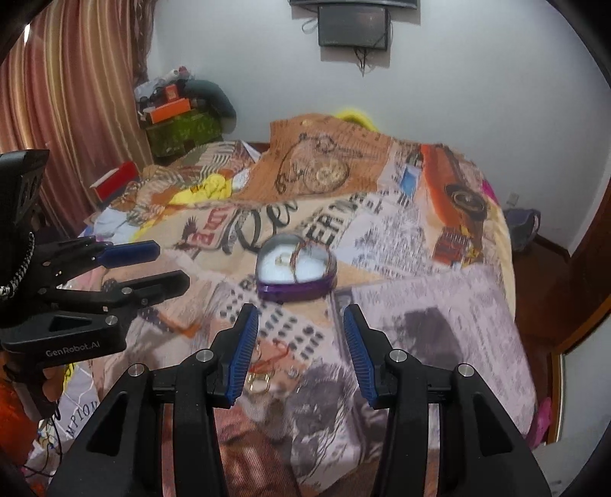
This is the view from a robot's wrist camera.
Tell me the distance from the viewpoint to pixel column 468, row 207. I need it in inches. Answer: 20.7 inches
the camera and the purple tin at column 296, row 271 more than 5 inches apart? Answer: Yes
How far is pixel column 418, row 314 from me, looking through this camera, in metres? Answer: 0.251 metres
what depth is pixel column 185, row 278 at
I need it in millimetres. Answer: 148 millimetres
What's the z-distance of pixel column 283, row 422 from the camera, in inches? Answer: 6.0 inches
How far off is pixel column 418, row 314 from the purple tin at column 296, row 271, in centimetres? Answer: 16.0 centimetres
